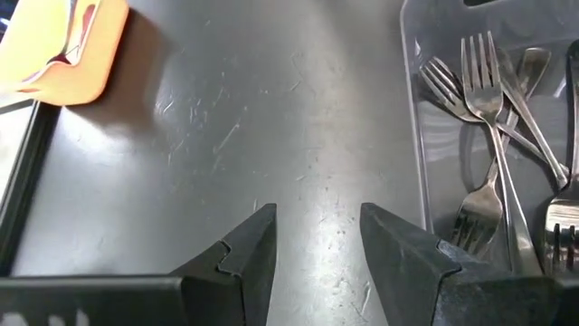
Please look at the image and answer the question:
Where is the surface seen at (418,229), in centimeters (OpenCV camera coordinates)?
(3.5, 1.8, 8.1)

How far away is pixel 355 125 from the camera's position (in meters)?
0.260

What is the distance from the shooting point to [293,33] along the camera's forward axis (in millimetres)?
318

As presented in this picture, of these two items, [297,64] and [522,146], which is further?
[297,64]

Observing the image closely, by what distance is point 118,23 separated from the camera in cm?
43.1

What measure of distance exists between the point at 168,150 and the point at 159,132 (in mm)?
32

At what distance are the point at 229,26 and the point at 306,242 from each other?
0.914 ft

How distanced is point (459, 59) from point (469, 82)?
21 millimetres

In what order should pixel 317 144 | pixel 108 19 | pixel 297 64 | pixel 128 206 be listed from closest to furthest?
pixel 317 144
pixel 297 64
pixel 128 206
pixel 108 19

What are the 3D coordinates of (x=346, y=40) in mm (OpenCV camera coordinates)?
(53, -124, 289)

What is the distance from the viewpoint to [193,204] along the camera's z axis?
1.008 ft

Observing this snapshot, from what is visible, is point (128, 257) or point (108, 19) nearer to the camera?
point (128, 257)

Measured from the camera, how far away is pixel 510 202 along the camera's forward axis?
19.3 cm

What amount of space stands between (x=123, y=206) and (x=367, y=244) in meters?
0.339

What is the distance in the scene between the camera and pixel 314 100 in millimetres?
284

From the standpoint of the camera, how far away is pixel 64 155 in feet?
1.403

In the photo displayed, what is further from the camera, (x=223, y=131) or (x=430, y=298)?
(x=223, y=131)

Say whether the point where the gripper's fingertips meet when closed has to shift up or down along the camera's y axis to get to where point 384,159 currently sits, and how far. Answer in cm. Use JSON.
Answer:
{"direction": "up", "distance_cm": 2.4}

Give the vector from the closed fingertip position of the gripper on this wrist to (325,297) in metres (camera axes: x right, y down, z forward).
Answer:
(0.016, 0.084, 0.120)

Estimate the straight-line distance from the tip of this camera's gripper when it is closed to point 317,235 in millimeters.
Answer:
142

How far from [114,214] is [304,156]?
24.9 cm

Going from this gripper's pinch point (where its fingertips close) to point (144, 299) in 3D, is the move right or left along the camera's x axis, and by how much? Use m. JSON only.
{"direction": "left", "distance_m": 0.028}

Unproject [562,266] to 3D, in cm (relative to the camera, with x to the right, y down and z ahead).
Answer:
(16.0, 5.9, 17.2)

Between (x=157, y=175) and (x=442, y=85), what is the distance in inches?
12.07

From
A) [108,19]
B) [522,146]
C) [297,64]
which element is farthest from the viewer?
[108,19]

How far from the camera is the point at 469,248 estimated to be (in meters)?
0.195

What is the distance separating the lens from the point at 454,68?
0.745 feet
